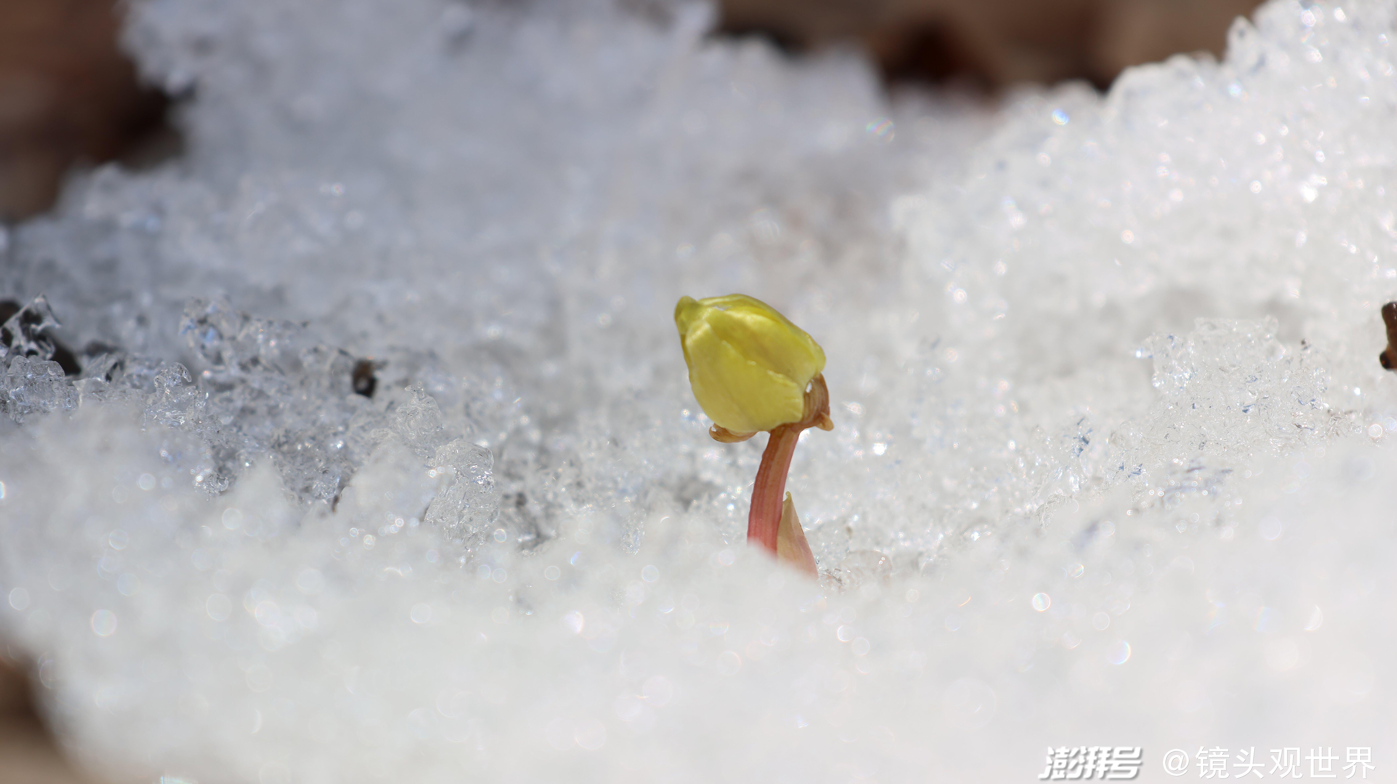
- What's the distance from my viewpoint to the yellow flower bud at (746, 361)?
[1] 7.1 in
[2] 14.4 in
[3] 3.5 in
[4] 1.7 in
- [3] 3.5 in
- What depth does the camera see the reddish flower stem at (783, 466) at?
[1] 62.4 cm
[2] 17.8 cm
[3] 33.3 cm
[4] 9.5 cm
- [4] 9.5 cm
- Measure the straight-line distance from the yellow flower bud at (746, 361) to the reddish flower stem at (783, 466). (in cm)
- 1.1 cm
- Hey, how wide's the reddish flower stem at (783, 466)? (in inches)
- 0.1 in
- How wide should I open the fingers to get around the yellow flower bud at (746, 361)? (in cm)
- 1.0 cm
